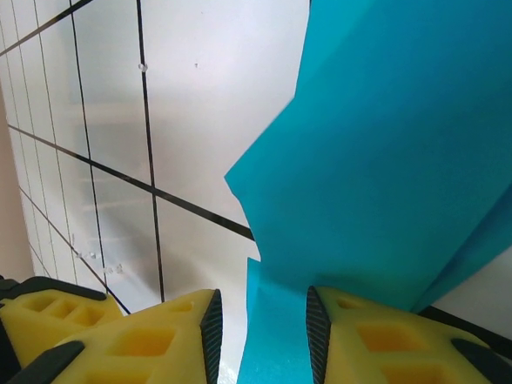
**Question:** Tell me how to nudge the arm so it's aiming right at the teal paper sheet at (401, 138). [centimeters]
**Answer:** About 2.7 centimeters to the right and 4.9 centimeters up.

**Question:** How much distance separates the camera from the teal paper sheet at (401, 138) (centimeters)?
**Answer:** It's 6.9 centimeters away.

